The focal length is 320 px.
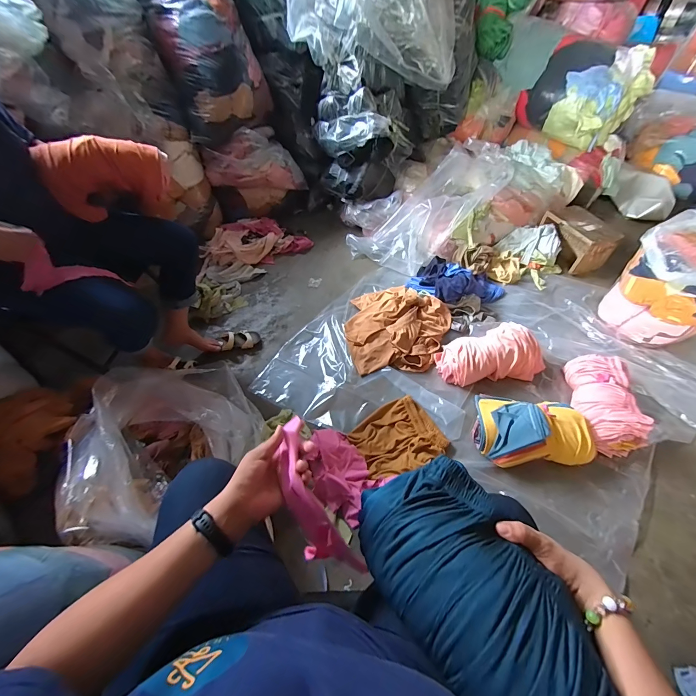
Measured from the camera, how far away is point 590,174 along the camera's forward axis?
1805 millimetres

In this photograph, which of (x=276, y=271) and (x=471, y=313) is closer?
(x=471, y=313)

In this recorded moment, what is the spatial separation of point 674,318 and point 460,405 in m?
0.853

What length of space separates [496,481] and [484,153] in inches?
63.41

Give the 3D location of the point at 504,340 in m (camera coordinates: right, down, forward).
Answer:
(0.571, -0.029, 1.175)

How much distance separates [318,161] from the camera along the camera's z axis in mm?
1916

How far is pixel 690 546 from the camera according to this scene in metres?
0.895

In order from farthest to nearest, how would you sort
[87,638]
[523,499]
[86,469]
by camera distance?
[523,499] → [86,469] → [87,638]

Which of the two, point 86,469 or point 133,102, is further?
point 133,102

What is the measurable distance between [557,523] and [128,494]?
1152 mm

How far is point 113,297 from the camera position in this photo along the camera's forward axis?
1168 mm

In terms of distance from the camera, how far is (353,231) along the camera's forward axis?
6.057 ft

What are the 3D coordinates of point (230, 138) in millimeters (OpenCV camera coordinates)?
(-592, -1061, 1631)

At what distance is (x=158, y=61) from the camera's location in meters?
1.594

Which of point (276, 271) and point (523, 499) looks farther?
point (276, 271)

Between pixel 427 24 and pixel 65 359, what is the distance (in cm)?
208.0

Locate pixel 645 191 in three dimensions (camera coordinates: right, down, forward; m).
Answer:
(1.696, -0.890, 1.839)

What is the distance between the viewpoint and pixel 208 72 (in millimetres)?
1537

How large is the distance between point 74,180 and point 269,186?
101.5 centimetres

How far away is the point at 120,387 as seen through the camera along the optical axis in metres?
0.974

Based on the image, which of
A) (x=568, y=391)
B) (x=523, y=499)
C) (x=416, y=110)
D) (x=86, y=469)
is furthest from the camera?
(x=416, y=110)

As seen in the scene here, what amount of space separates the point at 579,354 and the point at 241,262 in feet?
5.176

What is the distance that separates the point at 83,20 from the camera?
133.3 cm
